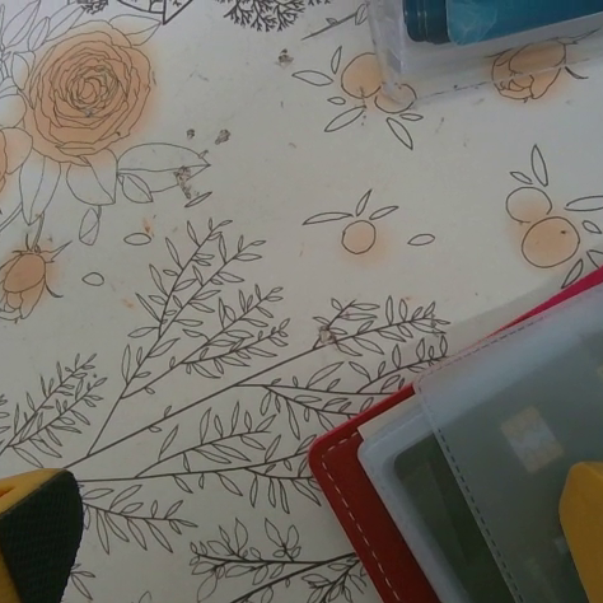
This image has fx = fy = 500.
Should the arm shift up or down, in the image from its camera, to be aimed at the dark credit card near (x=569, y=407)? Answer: Up.
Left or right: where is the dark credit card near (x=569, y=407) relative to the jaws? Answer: Right.
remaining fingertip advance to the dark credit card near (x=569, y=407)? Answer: 0.011 meters.
